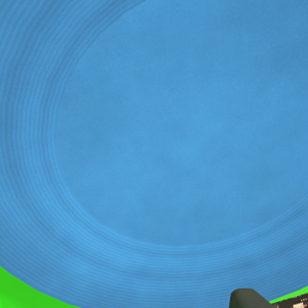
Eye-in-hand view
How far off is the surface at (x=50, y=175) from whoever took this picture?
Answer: about 0.179 metres
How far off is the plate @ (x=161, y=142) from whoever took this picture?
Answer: about 0.182 metres
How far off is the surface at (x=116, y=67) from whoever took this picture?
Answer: about 0.156 metres
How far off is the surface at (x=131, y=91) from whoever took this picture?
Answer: about 0.164 metres
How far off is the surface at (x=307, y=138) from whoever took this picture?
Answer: about 0.196 metres
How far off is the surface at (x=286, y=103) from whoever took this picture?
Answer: about 0.182 metres
